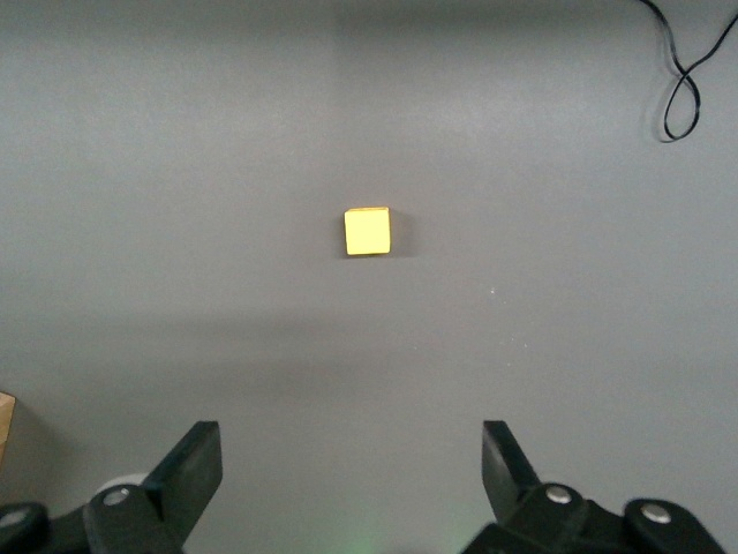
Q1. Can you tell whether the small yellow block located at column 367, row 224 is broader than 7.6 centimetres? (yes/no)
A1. No.

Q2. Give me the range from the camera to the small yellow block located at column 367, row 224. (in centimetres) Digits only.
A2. 52.1

